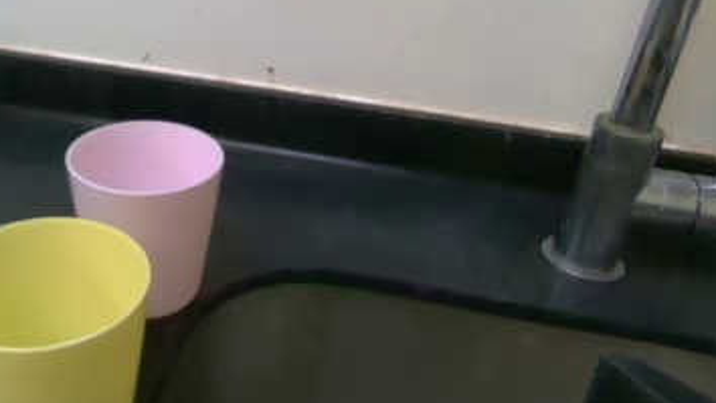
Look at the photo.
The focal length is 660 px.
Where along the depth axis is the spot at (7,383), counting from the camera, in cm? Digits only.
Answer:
20.8
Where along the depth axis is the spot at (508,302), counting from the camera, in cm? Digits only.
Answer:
39.3
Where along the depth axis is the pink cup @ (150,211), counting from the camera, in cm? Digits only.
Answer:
29.1
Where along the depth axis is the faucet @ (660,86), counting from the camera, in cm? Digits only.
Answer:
37.7
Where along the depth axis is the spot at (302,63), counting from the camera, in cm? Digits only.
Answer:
50.0
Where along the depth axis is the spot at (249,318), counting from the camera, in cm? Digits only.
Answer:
36.4
